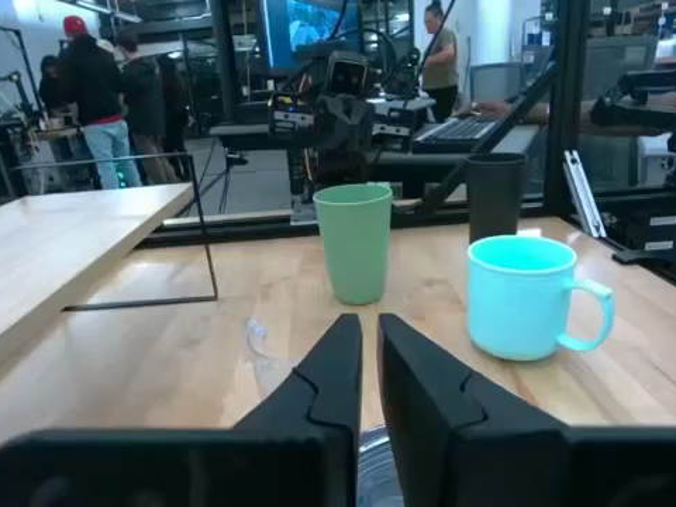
Prompt: what is distance of the spot at pixel 614,333 to the camera
(A) 15.4 cm
(B) 42.5 cm
(C) 25.6 cm
(D) 70.6 cm
Response: B

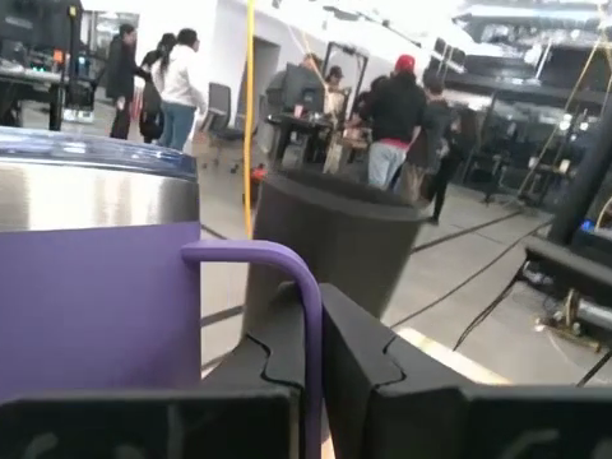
Prompt: what is distance of the spot at pixel 46,137 to the camera
(A) 11.7 cm
(B) 7.5 cm
(C) 4.9 cm
Response: B

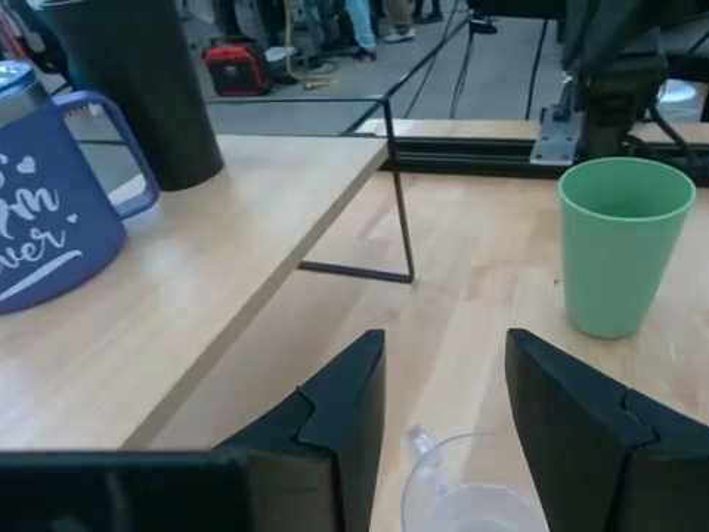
Prompt: what is distance of the spot at pixel 455,501 to the camera
(A) 28.7 cm
(B) 49.3 cm
Response: A

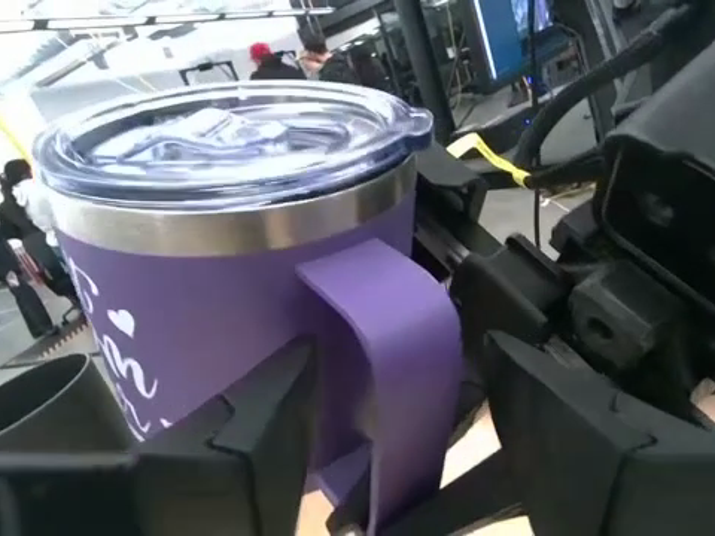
Prompt: what is distance of the spot at pixel 152,295 to the camera
(A) 10.3 cm
(B) 45.5 cm
(C) 95.5 cm
(D) 21.6 cm
Response: A

